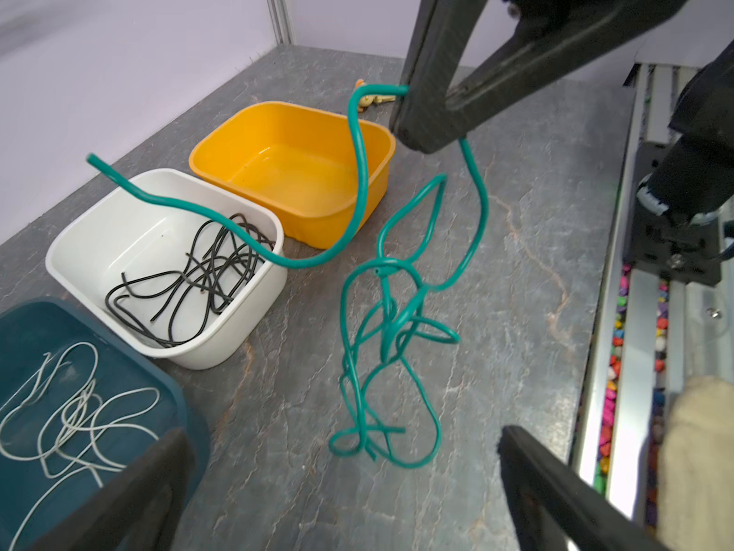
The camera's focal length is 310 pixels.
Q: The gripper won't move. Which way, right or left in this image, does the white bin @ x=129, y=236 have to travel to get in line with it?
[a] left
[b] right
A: b
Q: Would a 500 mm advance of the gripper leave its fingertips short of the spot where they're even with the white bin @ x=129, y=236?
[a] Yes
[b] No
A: b
